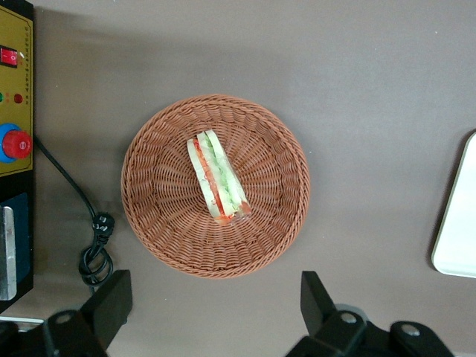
Query: The sandwich's position minus the fingertip position, in camera axes x right, y up, z backward, units of cm: what is it?
Result: [-0.9, 3.7, -21.9]
